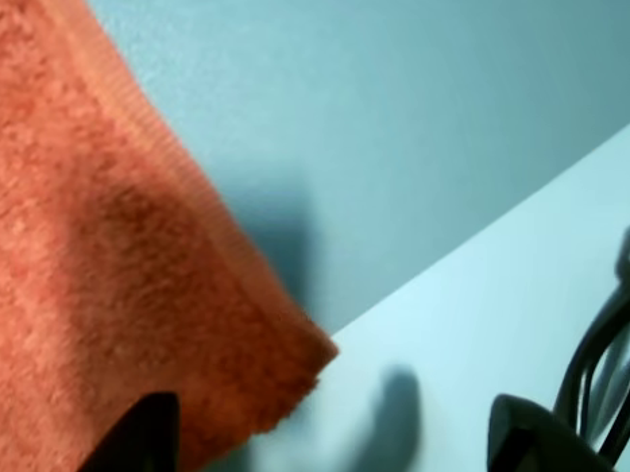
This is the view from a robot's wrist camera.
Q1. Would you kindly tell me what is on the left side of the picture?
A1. It is a piece of fluffy, towel-like cloth with a stitched edge.

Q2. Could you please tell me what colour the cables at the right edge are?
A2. The cables are black.

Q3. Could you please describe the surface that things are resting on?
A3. It is a smooth, flat surface with a grey-blue area and a paler, whitish area that meet along a straight diagonal edge.

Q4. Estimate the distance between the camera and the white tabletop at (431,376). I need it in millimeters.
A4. 176 millimeters

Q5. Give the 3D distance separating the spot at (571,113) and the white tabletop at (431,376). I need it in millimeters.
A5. 58 millimeters

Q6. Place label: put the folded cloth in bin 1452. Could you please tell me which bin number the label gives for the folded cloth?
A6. The label gives bin 1452.

